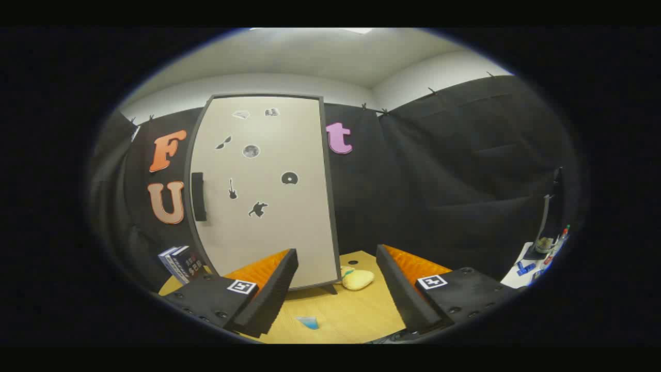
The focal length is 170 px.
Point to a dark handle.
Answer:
[198,196]

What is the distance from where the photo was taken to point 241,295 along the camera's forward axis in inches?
2.31

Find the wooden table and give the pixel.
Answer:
[346,314]

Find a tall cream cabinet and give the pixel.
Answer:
[266,191]
